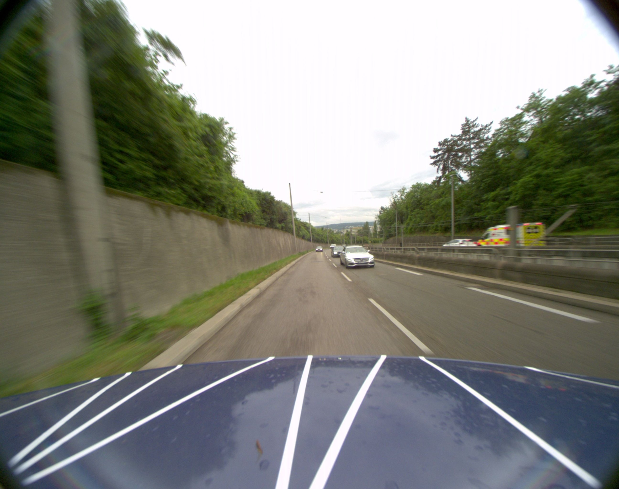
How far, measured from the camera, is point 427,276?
9.72 meters

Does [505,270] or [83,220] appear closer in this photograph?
[83,220]

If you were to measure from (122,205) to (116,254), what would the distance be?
0.99 m

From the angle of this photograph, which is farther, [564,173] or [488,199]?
[488,199]

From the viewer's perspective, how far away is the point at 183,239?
591cm

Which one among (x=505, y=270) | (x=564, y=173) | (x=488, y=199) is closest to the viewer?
(x=505, y=270)

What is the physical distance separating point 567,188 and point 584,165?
268 inches

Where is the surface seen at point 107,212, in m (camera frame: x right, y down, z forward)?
(-3.59, -0.60, 3.83)

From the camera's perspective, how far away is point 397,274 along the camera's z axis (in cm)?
1064

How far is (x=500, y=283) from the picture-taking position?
6847 mm

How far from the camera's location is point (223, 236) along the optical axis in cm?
862

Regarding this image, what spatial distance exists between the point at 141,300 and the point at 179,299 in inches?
45.0

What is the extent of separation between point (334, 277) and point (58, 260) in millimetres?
9067

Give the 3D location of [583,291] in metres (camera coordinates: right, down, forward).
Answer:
(6.19, 1.02, 4.94)

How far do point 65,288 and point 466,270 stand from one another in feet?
36.1

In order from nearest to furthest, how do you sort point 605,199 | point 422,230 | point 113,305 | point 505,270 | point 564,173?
1. point 113,305
2. point 505,270
3. point 605,199
4. point 564,173
5. point 422,230

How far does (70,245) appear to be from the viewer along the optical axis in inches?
126

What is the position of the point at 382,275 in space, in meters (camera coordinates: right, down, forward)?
(3.52, 1.38, 10.62)

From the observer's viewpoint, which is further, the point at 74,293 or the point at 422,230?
the point at 422,230

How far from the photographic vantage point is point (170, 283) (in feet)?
16.8

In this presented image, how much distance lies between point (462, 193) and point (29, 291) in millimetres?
45725

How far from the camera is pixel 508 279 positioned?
6768 mm

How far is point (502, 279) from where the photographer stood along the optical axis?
272 inches
